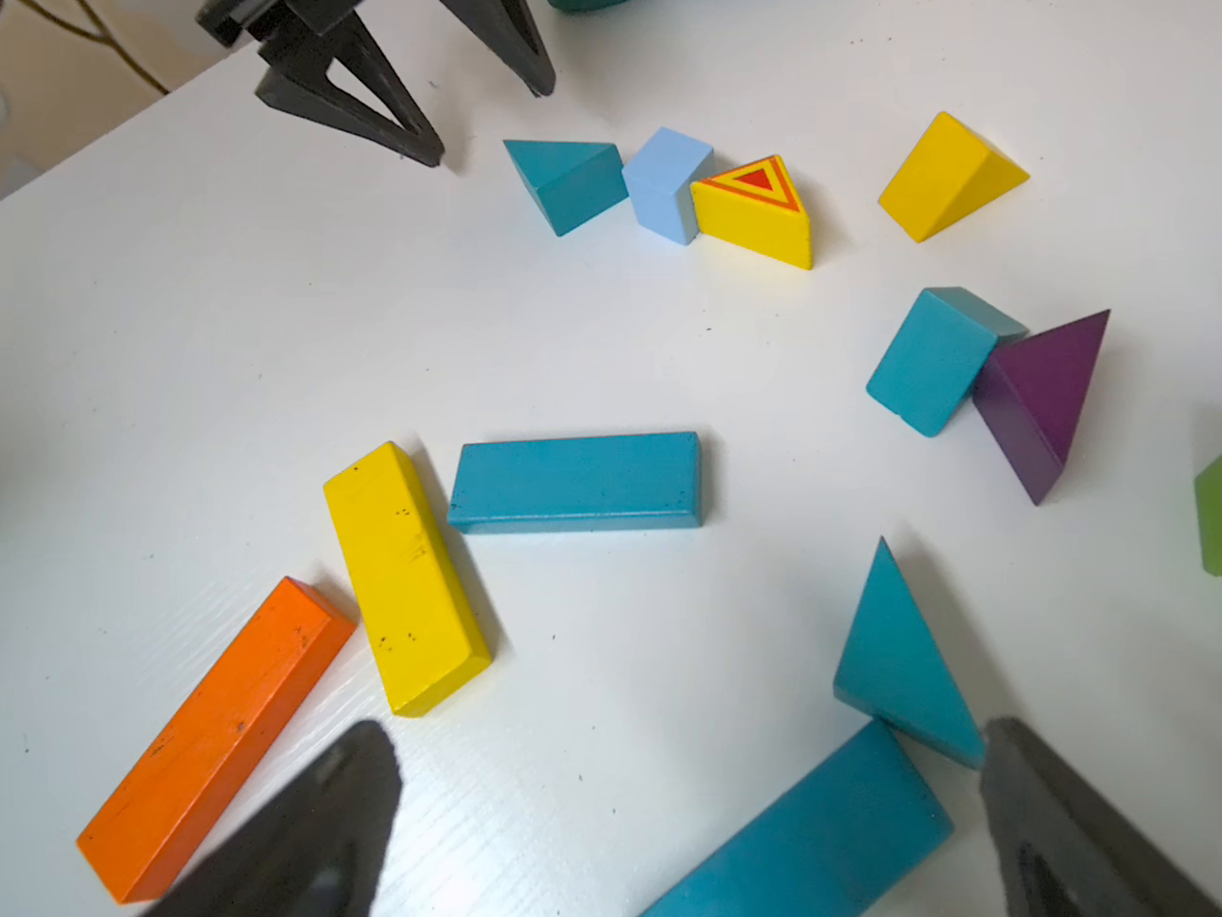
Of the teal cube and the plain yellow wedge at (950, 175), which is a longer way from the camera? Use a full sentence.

Comparing the teal cube with the plain yellow wedge at (950, 175), the object at greater depth is the plain yellow wedge.

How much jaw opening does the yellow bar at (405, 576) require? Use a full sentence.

The estimated width of the yellow bar at (405, 576) is 3.5 cm.

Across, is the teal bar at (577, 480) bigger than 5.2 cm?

no

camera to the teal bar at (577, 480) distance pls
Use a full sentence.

In camera coordinates, the teal bar at (577, 480) has a depth of 23.0 cm.

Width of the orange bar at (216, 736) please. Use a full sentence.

The width across the orange bar at (216, 736) works out to 3.3 cm.

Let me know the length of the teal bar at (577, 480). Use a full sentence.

Physically, the teal bar at (577, 480) is about 9.1 cm in length.

